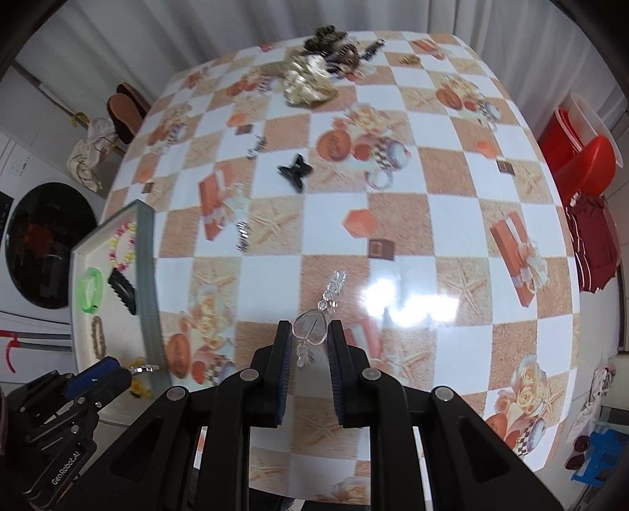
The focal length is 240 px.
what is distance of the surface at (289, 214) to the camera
9.6 in
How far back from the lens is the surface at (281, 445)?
7.5 in
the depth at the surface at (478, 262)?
7.6 in
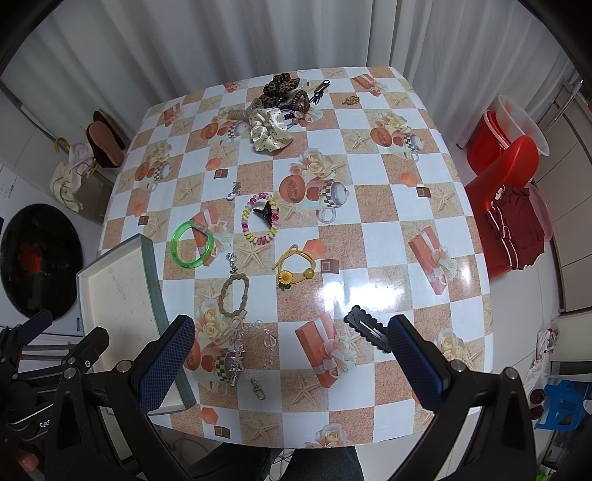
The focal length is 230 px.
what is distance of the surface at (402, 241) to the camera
12.1 in
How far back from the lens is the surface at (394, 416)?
9.3 in
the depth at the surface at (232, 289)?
12.4 in
